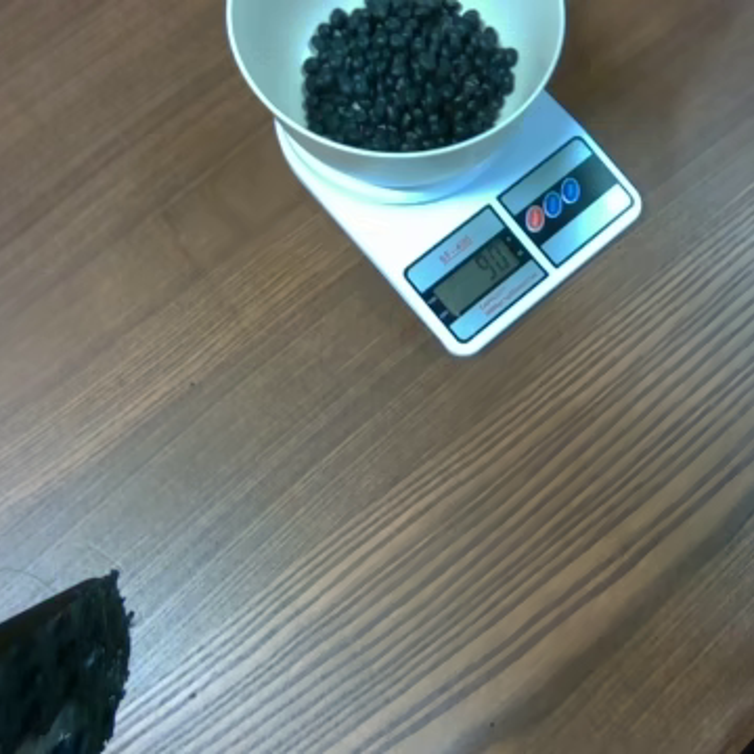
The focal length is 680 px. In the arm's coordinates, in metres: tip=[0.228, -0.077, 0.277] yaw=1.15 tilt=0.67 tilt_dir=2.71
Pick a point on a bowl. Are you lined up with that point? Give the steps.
Bowl: at (436, 168)
Going straight down, the gripper lands at: (449, 552)
Gap right in the image ≈ -0.009 m
Gap up in the image ≈ 0.192 m
Image right, in the arm's axes = (cos(yaw), sin(yaw)) = (cos(1.15), sin(1.15)) = (0.408, 0.913)
Image up, in the arm's axes = (-sin(yaw), cos(yaw)) = (-0.913, 0.408)
Move = gap right × image right + gap up × image up = -0.009 × (0.408, 0.913) + 0.192 × (-0.913, 0.408) = (-0.179, 0.070) m
New position = tip + move = (0.228, -0.077) + (-0.179, 0.070) = (0.049, -0.007) m
Distance to move = √((-0.179)² + 0.070²) = 0.192 m
Lined up (within 0.02 m)? 0.192 ≥ 0.02, so no
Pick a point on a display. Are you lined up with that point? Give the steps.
Display: at (495, 260)
Going straight down, the gripper lands at: (449, 552)
Gap right in the image ≈ 0.025 m
Gap up in the image ≈ 0.165 m
Image right, in the arm's axes = (cos(yaw), sin(yaw)) = (cos(1.15), sin(1.15)) = (0.408, 0.913)
Image up, in the arm's axes = (-sin(yaw), cos(yaw)) = (-0.913, 0.408)
Move = gap right × image right + gap up × image up = 0.025 × (0.408, 0.913) + 0.165 × (-0.913, 0.408) = (-0.140, 0.090) m
New position = tip + move = (0.228, -0.077) + (-0.140, 0.090) = (0.088, 0.013) m
Distance to move = √((-0.140)² + 0.090²) = 0.166 m
Lined up (within 0.02 m)? 0.166 ≥ 0.02, so no
